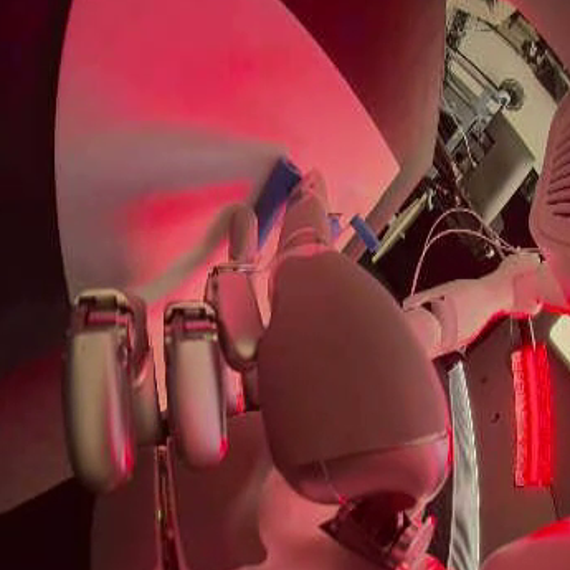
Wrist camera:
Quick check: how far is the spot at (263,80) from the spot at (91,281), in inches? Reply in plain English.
Roughly 3.9 inches.
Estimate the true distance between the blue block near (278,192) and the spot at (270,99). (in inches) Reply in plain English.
Estimated: 1.8 inches.
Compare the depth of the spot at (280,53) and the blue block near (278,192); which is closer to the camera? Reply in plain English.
The spot at (280,53) is closer.
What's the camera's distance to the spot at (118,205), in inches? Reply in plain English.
It's 2.6 inches away.
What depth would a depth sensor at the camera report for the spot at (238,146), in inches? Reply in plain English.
About 3.5 inches from the camera.
